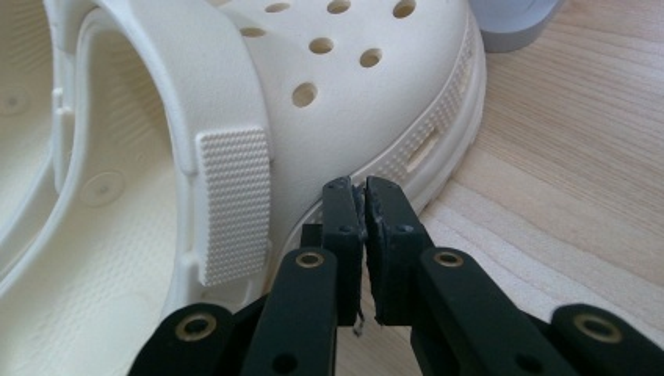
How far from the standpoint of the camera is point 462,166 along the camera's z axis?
152 mm

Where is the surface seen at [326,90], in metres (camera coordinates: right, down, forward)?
(-0.001, -0.030, 0.102)

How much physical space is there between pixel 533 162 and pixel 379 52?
0.275ft

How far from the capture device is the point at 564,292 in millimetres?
123

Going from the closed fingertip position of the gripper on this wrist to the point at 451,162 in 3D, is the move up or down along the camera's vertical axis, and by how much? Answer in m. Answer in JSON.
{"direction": "up", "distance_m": 0.019}

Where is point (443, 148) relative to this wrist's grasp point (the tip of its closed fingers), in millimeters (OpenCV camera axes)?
(32, -23, 12)

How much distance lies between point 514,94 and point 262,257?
141 mm

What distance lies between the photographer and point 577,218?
0.432ft

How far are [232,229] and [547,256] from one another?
0.119 m

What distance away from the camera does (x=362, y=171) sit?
0.104 meters

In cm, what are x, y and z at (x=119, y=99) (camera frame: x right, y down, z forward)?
(-7.9, -3.3, 12.6)

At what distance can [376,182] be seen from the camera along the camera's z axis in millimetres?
99

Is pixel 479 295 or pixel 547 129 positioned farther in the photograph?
pixel 547 129

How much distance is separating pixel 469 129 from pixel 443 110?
1.34 inches

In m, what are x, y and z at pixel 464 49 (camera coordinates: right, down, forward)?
(0.048, -0.050, 0.120)

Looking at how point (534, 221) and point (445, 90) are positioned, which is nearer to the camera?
point (445, 90)

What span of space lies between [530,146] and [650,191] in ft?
0.146

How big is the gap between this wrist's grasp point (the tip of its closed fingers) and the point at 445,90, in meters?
0.051

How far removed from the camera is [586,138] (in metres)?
0.143

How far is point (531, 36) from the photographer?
163mm

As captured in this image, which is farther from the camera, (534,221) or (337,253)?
(534,221)

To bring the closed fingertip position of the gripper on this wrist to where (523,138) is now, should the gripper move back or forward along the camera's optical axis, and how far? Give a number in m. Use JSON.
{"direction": "forward", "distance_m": 0.037}

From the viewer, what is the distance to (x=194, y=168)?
0.071m

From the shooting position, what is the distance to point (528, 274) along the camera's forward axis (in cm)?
12.9

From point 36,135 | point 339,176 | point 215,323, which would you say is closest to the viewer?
point 215,323

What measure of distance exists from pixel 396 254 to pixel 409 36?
79mm

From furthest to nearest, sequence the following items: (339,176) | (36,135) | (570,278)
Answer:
(36,135), (570,278), (339,176)
